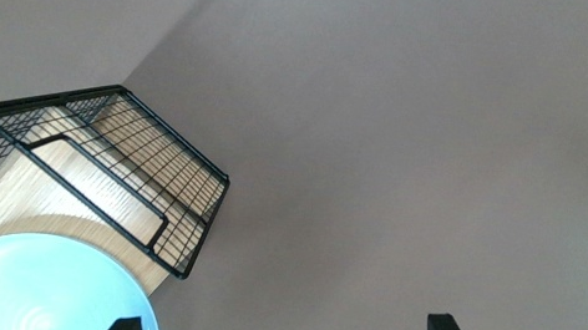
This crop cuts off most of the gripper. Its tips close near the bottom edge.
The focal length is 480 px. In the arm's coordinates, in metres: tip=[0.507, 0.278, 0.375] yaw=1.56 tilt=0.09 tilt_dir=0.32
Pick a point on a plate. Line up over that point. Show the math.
Plate: at (13, 313)
Going straight down, the gripper lands at: (294, 134)
Error right in the image: about -0.229 m
Error up in the image: about -0.112 m
Image right, in the arm's axes = (cos(yaw), sin(yaw)) = (cos(1.56), sin(1.56)) = (0.011, 1.000)
Image up, in the arm's axes = (-sin(yaw), cos(yaw)) = (-1.000, 0.011)
Move = error right * image right + error up * image up = -0.229 * (0.011, 1.000) + (-0.112) * (-1.000, 0.011) = (0.109, -0.230) m
Goal = tip + move = (0.507, 0.278) + (0.109, -0.230) = (0.616, 0.048) m
Length of the move = sqrt(0.109^2 + (-0.230)^2) = 0.255 m
Already lined up (within 0.02 m)? 0.255 >= 0.02, so no
